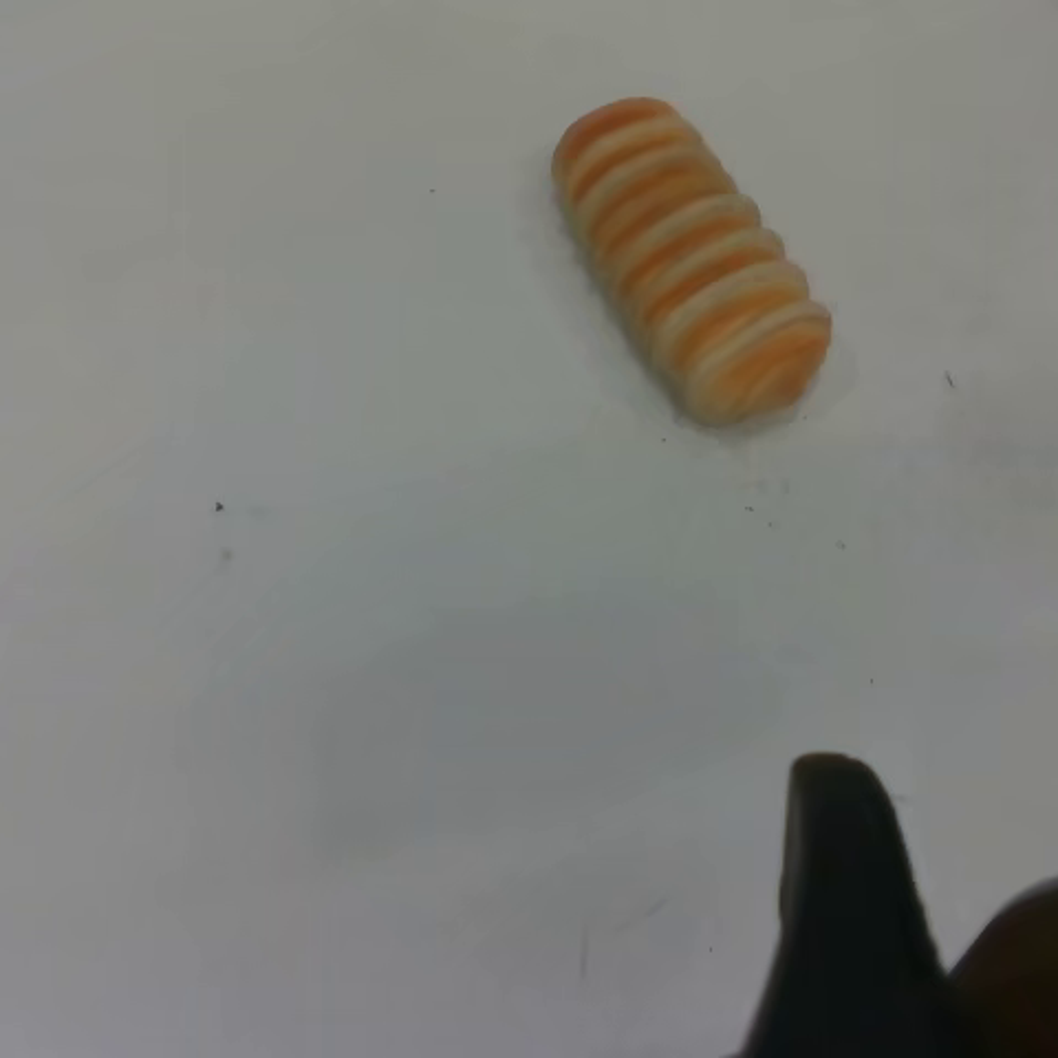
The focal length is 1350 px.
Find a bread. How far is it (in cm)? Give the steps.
Position in the image: (721, 314)
Edges: (620, 305), (758, 213)
Size in the image = √((758 - 620)² + (305 - 213)²) = 166 px
Actual size ≈ 6.0 cm
Distance from the camera = focal length × actual size / size in the image = 1350 × 6.0 / 166 = 48.8 cm
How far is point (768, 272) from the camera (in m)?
0.479
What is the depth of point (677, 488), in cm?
48.8
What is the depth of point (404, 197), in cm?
55.7
